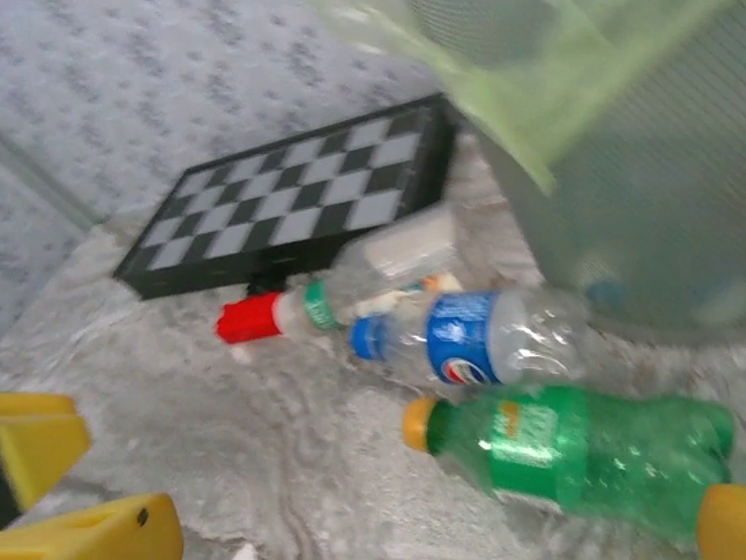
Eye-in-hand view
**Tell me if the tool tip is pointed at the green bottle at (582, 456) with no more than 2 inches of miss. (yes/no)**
No.

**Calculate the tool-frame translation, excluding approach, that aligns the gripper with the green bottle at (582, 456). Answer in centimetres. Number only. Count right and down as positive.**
(6.3, 7.8)

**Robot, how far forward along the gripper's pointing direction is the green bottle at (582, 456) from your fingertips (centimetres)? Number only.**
10.8

